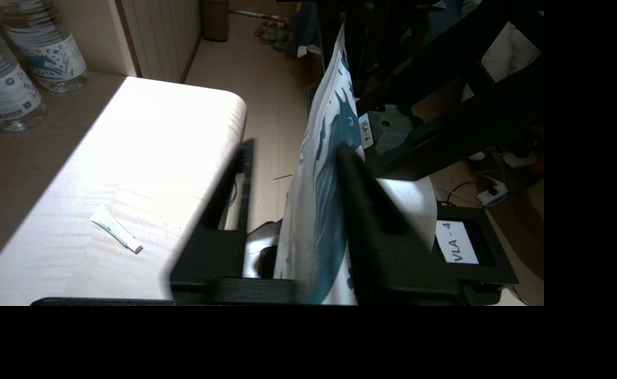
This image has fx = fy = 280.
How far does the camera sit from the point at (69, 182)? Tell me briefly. About 334 mm from the camera.
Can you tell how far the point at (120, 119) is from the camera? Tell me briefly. Close to 405 mm.
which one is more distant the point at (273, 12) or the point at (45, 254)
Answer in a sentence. The more distant is the point at (273, 12).
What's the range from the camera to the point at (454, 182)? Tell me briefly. 1333 mm, roughly.
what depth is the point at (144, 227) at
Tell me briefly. About 317 mm.
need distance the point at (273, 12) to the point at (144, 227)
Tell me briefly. Best guess: 2280 mm.
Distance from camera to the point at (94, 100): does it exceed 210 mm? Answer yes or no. yes
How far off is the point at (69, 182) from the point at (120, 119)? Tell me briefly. roughly 115 mm
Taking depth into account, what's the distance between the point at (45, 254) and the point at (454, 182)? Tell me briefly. About 1540 mm apart.
